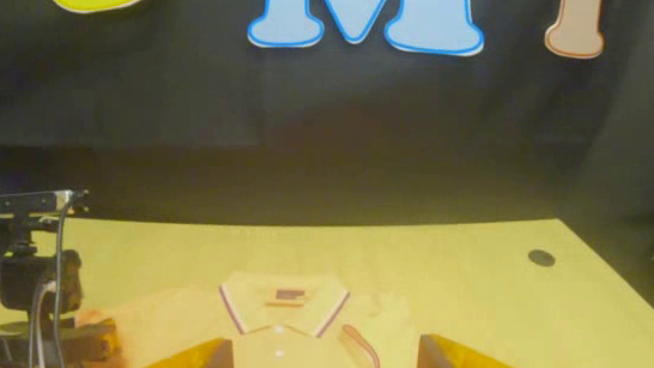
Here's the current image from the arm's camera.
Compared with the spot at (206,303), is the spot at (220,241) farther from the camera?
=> Yes.
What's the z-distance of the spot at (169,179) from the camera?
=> 63.4 centimeters.
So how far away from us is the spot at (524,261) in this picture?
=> 60.0 centimeters.
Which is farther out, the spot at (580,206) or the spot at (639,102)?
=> The spot at (580,206).
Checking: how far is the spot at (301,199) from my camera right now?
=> 67.0 centimeters.
